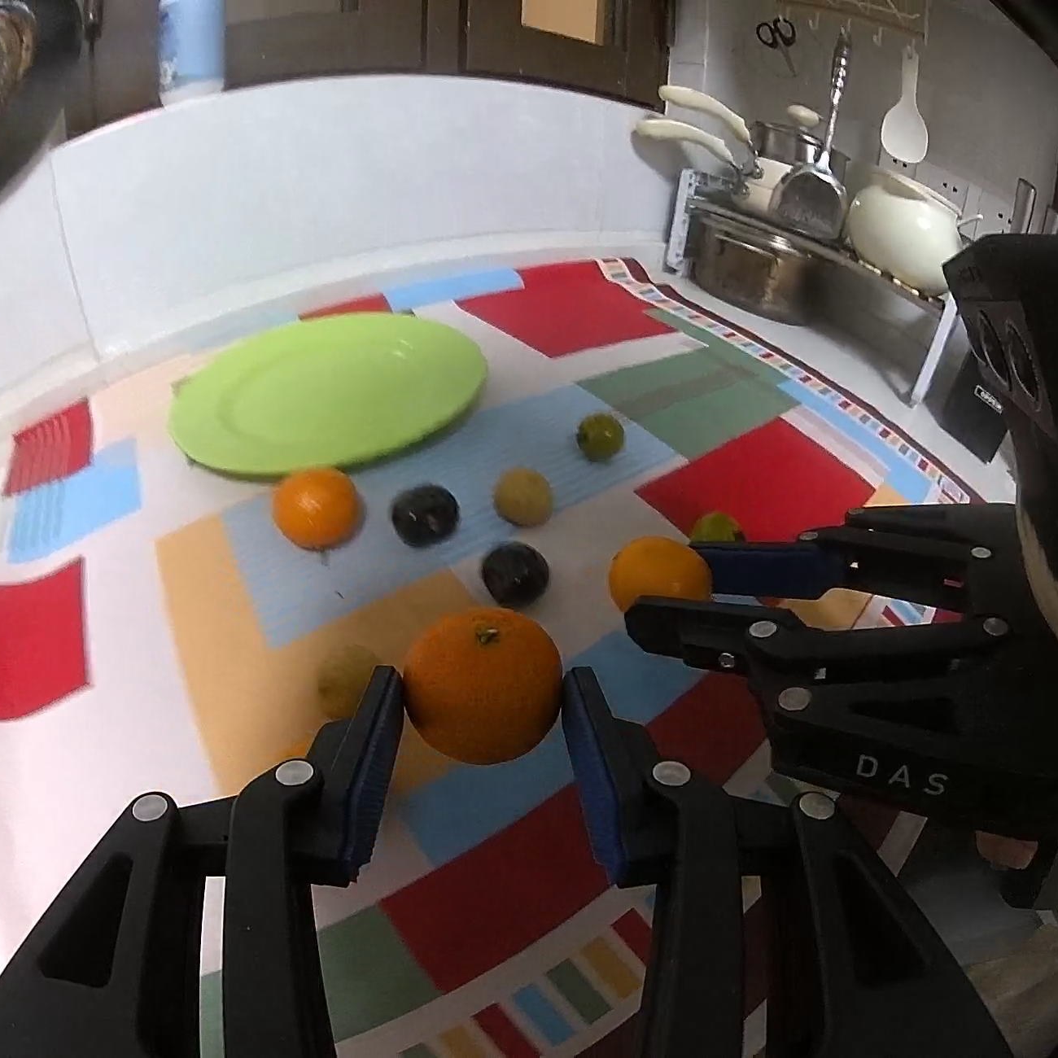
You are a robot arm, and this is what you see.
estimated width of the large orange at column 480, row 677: 3.4 cm
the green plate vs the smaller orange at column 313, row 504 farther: the green plate
